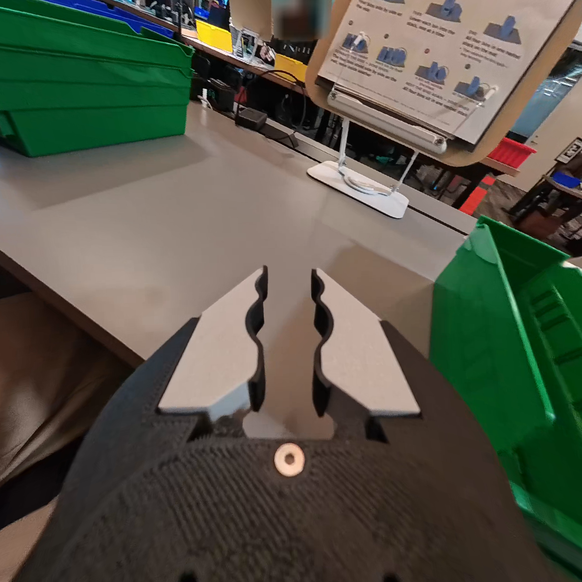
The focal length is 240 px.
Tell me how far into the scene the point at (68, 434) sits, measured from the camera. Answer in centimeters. 26.4 centimeters.
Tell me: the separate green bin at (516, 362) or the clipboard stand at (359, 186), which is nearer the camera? The separate green bin.
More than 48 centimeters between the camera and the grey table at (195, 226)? No.
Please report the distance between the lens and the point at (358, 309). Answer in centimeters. 9.9 centimeters.
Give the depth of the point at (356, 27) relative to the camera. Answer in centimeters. 39.3 centimeters.
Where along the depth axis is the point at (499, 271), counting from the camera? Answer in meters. 0.199 meters.
